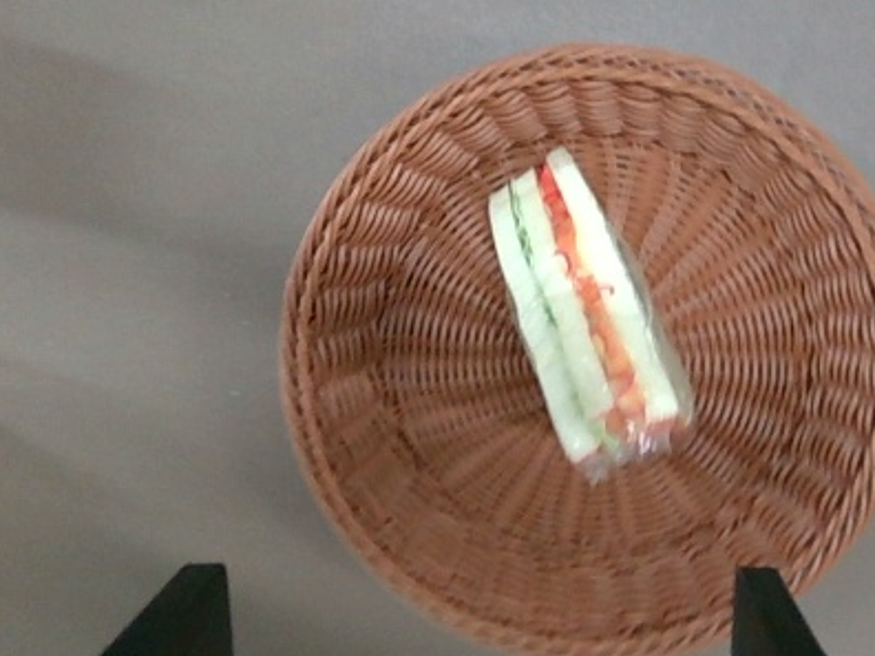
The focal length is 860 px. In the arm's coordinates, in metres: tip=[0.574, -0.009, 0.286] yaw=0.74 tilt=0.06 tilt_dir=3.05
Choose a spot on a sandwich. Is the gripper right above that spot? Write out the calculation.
Sandwich: at (586, 312)
Where the gripper would land: (535, 383)
Gap right in the picture ≈ 0.020 m
Gap up in the picture ≈ 0.026 m
Picture right, in the arm's axes = (cos(yaw), sin(yaw)) = (cos(0.74), sin(0.74)) = (0.738, 0.674)
Picture up, in the arm's axes = (-sin(yaw), cos(yaw)) = (-0.674, 0.738)
Move = gap right · picture right + gap up · picture up = 0.020 · (0.738, 0.674) + 0.026 · (-0.674, 0.738) = (-0.003, 0.033) m
New position = tip + move = (0.574, -0.009) + (-0.003, 0.033) = (0.571, 0.024) m
Length of the move = √((-0.003)² + 0.033²) = 0.033 m
Lined up (within 0.02 m)? 0.033 ≥ 0.02, so no
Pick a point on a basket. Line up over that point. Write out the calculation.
Basket: at (367, 471)
Where the gripper would land: (535, 383)
Gap right in the picture ≈ -0.089 m
Gap up in the picture ≈ -0.062 m
Picture right, in the arm's axes = (cos(yaw), sin(yaw)) = (cos(0.74), sin(0.74)) = (0.738, 0.674)
Picture up, in the arm's axes = (-sin(yaw), cos(yaw)) = (-0.674, 0.738)
Move = gap right · picture right + gap up · picture up = -0.089 · (0.738, 0.674) + (-0.062) · (-0.674, 0.738) = (-0.024, -0.106) m
New position = tip + move = (0.574, -0.009) + (-0.024, -0.106) = (0.550, -0.115) m
Length of the move = √((-0.024)² + (-0.106)²) = 0.109 m
Lined up before the move (within 0.02 m)? 0.109 ≥ 0.02, so no
